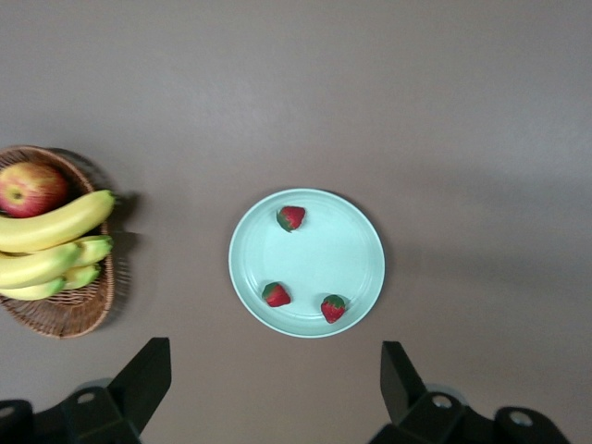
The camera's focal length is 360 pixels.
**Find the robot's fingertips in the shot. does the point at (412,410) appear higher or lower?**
lower

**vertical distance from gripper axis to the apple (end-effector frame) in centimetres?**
up by 8.9cm

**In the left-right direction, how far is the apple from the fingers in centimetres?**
left by 31.7cm

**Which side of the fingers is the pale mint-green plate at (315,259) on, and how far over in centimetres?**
right by 3.2cm

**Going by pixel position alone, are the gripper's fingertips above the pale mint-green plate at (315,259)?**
no

